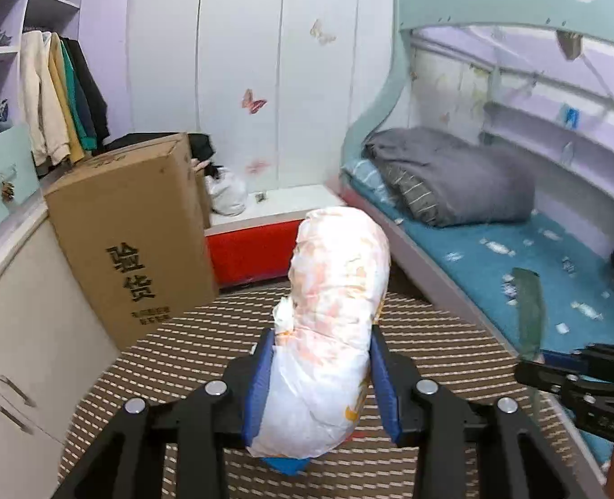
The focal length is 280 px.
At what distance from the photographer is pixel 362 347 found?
0.345ft

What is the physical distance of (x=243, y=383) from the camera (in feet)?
0.257

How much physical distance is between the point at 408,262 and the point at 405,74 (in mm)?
1110

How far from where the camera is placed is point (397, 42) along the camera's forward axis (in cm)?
118.4

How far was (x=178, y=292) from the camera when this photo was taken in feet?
2.768

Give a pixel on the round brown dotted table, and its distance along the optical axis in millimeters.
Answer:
(182, 351), 288 millimeters

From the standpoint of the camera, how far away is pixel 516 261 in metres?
0.914

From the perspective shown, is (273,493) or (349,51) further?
(349,51)

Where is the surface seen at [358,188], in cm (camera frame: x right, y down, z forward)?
(27.5, -33.1, 145.5)

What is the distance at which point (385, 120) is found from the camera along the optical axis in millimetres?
1445

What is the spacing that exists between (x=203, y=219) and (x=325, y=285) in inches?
45.30

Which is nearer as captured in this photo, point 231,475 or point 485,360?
point 231,475

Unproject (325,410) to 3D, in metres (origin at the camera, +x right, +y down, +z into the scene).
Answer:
(0.006, 0.062, 0.093)

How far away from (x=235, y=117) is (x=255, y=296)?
117.7 cm

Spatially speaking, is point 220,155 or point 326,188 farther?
point 326,188

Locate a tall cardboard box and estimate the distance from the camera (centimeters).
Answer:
(133, 239), 69.2 centimeters

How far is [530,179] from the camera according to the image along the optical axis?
3.698 ft

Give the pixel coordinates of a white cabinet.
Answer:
(11, 351)

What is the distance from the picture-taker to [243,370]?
0.087 metres

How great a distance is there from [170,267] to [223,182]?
55.8 cm
